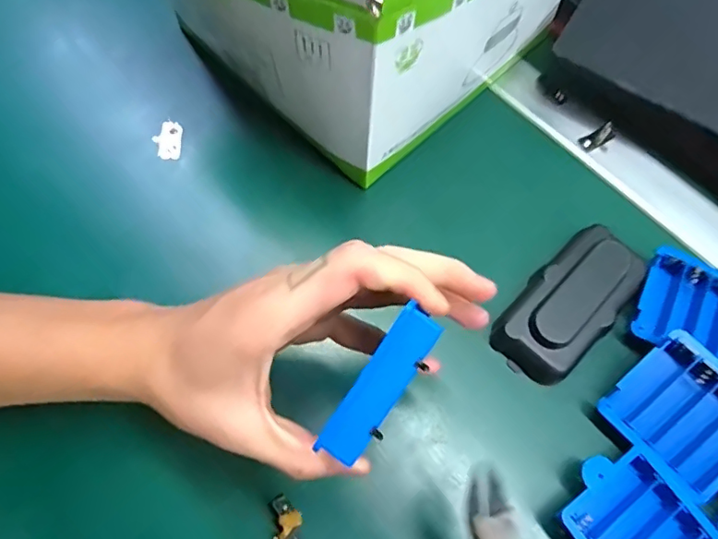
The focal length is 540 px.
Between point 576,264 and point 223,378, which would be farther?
point 576,264

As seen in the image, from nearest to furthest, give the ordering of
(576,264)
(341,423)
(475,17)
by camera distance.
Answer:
(341,423) < (475,17) < (576,264)

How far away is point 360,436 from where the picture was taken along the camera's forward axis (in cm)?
20.5

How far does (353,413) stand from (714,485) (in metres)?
0.213

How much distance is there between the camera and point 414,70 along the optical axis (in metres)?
0.295

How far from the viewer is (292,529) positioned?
26.9 cm

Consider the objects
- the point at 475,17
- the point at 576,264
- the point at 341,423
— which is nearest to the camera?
the point at 341,423

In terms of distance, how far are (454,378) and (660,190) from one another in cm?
21.4

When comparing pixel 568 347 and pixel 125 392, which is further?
pixel 568 347

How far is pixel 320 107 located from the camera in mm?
318

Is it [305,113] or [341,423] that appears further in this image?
[305,113]

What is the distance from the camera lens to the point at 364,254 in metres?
0.207

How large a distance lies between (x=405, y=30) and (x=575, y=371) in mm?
221

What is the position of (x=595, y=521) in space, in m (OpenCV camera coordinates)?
(0.123, 0.131, 0.279)

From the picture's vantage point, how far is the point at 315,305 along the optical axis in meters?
0.207

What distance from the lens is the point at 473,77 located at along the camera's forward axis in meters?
0.357

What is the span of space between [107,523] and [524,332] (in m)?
0.253

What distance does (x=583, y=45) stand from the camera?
0.371m

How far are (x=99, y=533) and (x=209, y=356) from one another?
15.4 cm

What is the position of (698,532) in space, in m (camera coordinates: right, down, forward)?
(0.173, 0.134, 0.275)

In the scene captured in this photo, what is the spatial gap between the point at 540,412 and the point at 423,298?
6.28 inches

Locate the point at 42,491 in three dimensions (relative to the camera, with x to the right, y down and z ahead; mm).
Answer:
(-169, 119, 289)

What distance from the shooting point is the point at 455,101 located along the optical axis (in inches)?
14.28
